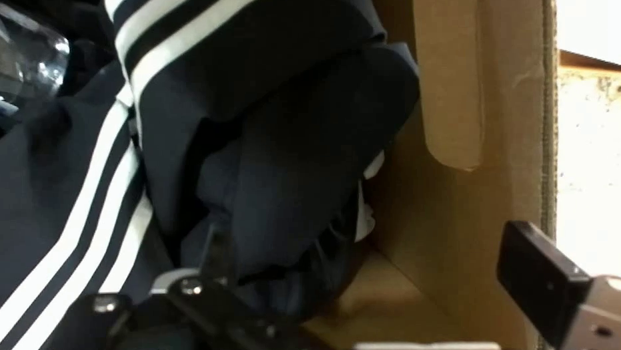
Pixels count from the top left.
**Depth comparison between pixel column 190, row 15 and pixel column 617, row 8: which is farther?
[A] pixel column 190, row 15 [B] pixel column 617, row 8**
B

**From the camera's point of view, is pixel column 231, row 198 or pixel column 102, row 65 farther away?
[A] pixel column 231, row 198 [B] pixel column 102, row 65**
B

**Give me the range from the camera to pixel column 457, row 233.
[A] 28.2 centimetres [B] 46.8 centimetres [C] 77.4 centimetres**
A

**Depth to pixel column 505, row 299, please.
[A] 24.2 centimetres [B] 11.1 centimetres [C] 53.1 centimetres [D] 5.1 centimetres**
A

**Straight-line distance, pixel column 382, row 194 to pixel column 617, row 8?
[A] 25.3 centimetres [B] 47.8 centimetres**
A

**How far is it from pixel column 190, row 15 over to pixel column 505, row 299?
[A] 20.7 centimetres [B] 12.6 centimetres**
A

**Say the depth of pixel column 382, row 194.
[A] 26.9 centimetres [B] 37.9 centimetres**
B

**Estimate the real-world distance between pixel column 231, row 198 and pixel column 102, row 65.
[A] 13.6 centimetres [B] 29.8 centimetres [C] 6.2 centimetres**
A

